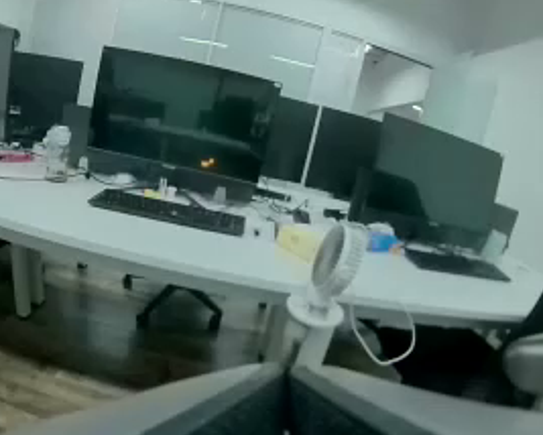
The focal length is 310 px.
The depth of the keyboard at pixel [163, 212] is 0.83 m.
In this photo, of the surface at [228, 43] and the surface at [440, 305], the one closer to the camera is the surface at [440, 305].
The segment joining the surface at [228, 43] and the keyboard at pixel [163, 212] has a length of 3.05 m.
The distance from the camera to the surface at [336, 82] is 3.32 m.
From the lens, the surface at [340, 161] is about 1.33 m away.
The z-distance from the camera to the surface at [478, 29] is 2.94 m.
The estimated distance from the surface at [440, 305] to the surface at [336, 82] is 3.21 m.
